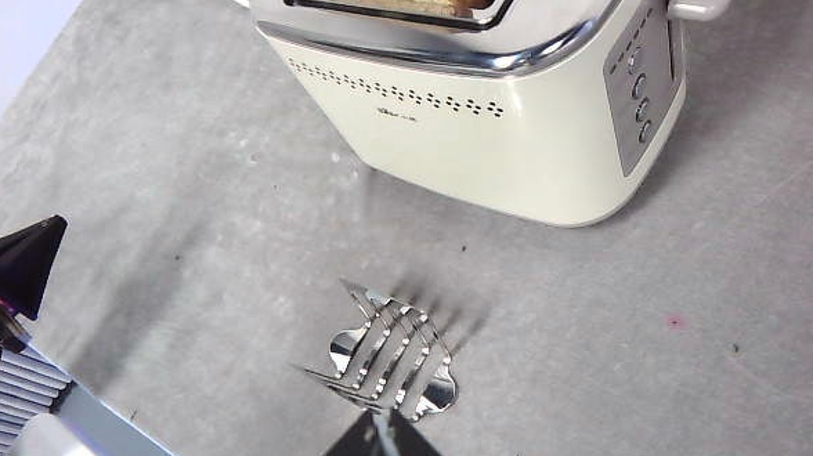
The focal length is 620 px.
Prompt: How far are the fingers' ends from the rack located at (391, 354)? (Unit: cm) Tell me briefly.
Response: From the fingertips, the distance to the rack located at (391, 354) comes to 34.5 centimetres.

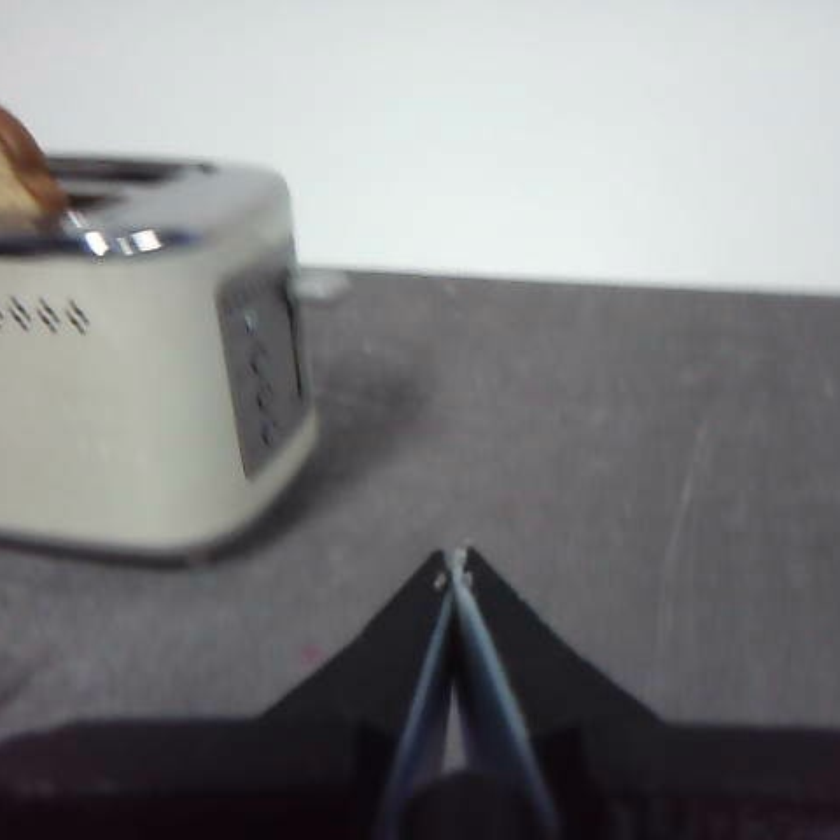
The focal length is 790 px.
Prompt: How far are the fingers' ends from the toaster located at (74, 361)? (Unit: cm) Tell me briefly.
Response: From the fingertips, the distance to the toaster located at (74, 361) comes to 27.7 centimetres.

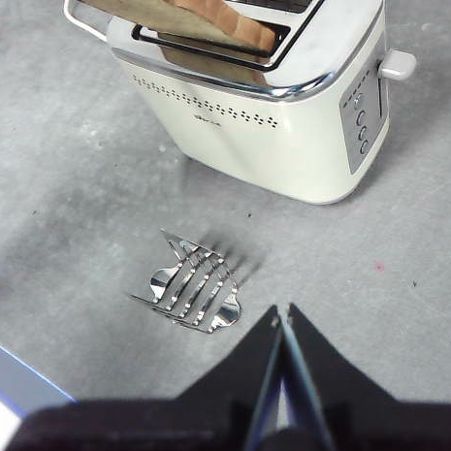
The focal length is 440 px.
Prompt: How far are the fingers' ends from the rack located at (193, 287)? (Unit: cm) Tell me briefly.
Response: From the fingertips, the distance to the rack located at (193, 287) comes to 36.0 centimetres.

